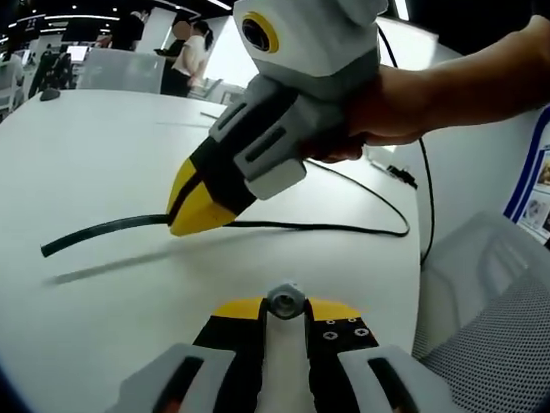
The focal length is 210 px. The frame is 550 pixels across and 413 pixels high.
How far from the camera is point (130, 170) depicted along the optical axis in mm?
210

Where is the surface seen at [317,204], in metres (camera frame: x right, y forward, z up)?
(0.068, 0.336, 0.003)

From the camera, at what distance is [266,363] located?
9.8cm

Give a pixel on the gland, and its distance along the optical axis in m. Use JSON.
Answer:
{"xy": [283, 302], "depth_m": 0.117}

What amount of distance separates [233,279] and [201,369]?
0.101 meters

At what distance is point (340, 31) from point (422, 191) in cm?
252.6

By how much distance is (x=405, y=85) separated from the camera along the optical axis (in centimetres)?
9.9

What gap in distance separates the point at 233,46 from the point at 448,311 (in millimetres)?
4816

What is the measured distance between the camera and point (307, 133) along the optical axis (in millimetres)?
104

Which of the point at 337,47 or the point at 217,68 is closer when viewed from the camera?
the point at 337,47

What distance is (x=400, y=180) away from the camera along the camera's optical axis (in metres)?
1.400

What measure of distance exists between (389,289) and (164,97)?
1.021 m

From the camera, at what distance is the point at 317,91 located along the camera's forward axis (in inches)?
3.84

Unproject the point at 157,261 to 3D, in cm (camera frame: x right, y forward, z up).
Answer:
(-8.4, 13.1, -3.9)

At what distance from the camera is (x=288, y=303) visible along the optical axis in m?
0.116

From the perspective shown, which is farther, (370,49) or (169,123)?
(169,123)

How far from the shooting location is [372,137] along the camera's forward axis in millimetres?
147

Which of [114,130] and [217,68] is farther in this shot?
[217,68]
